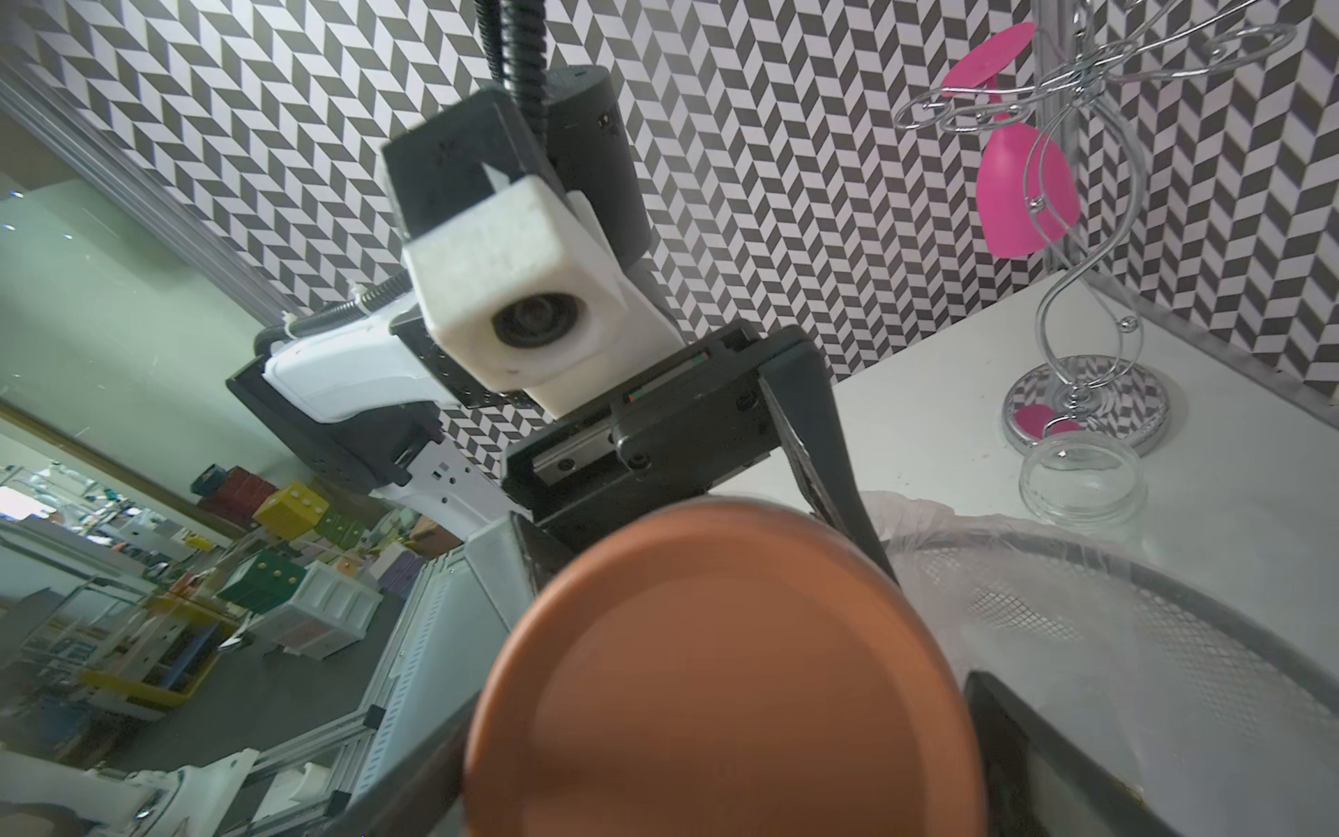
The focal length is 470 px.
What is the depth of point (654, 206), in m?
0.62
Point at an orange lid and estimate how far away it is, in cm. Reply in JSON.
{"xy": [630, 710], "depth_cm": 7.8}
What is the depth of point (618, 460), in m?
0.16
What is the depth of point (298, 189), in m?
0.56
